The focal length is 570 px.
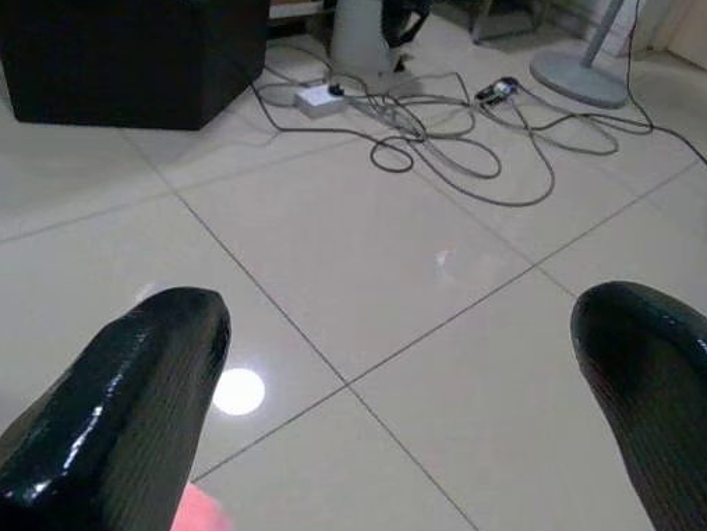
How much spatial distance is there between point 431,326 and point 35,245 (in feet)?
2.355

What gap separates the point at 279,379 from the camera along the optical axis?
0.912 meters

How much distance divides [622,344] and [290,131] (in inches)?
54.70

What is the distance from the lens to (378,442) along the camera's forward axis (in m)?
0.868

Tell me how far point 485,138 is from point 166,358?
1610mm

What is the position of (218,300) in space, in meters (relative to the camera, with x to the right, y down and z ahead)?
(-0.024, 0.006, 0.102)

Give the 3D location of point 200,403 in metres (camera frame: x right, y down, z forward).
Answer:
(-0.024, 0.022, 0.090)

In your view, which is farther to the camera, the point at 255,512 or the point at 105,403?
the point at 255,512

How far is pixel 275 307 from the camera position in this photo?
39.86 inches

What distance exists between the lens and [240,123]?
139.9 centimetres

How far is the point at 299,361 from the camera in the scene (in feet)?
3.092

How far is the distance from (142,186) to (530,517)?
3.066 ft

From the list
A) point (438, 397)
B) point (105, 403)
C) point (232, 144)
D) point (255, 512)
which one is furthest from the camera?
point (232, 144)

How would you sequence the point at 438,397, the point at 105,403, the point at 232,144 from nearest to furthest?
the point at 105,403 < the point at 438,397 < the point at 232,144

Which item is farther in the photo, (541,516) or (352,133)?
(352,133)

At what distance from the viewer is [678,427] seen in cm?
7.2

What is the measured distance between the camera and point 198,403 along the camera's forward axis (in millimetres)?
89

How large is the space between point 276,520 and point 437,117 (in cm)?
120.0

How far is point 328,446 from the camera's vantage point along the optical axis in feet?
2.785

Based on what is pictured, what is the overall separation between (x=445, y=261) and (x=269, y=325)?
40.9 cm

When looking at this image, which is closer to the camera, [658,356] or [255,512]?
[658,356]

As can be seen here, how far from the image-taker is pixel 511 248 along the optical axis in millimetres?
1263

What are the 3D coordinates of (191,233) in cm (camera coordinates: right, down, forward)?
(-31.0, -6.1, 109.8)
